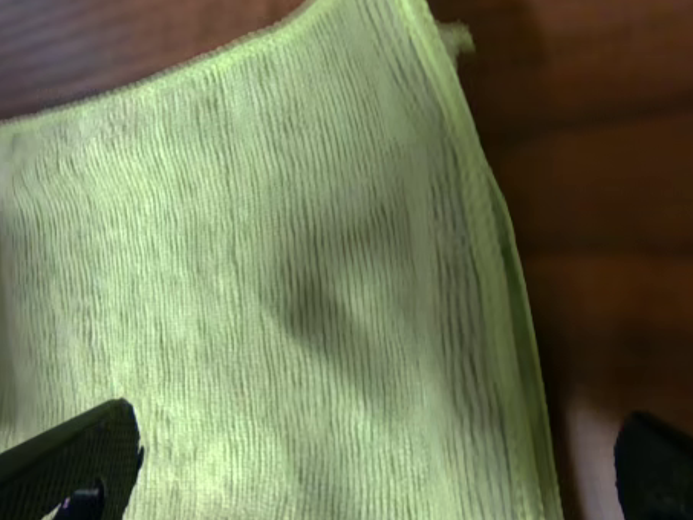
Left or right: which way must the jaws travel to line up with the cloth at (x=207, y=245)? left
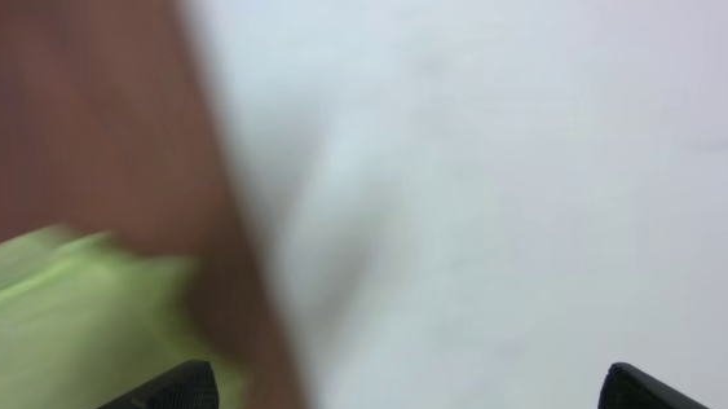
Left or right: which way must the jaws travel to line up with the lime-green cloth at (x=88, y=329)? left
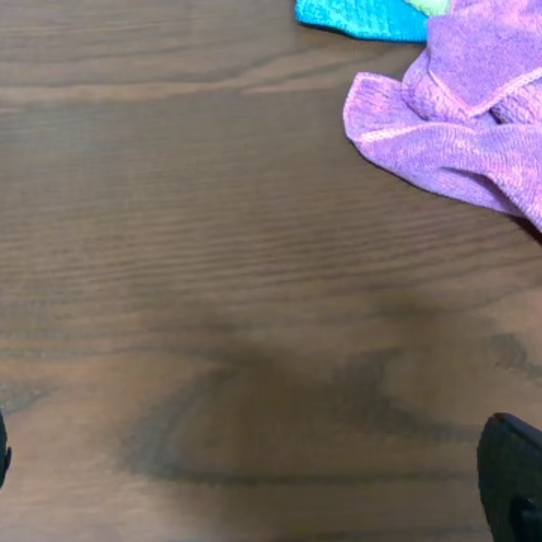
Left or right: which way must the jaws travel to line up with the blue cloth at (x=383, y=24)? right
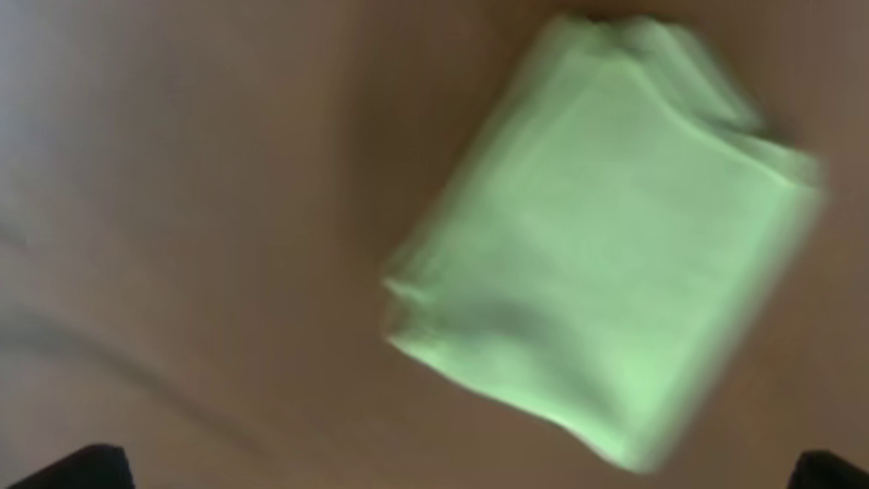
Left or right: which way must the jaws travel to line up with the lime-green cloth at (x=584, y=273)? right
